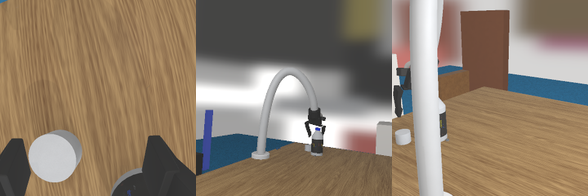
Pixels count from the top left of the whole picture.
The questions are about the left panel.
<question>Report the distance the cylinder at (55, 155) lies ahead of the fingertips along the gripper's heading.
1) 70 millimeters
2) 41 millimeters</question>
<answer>2</answer>
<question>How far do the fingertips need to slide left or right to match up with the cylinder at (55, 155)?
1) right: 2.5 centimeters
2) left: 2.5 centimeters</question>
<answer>2</answer>
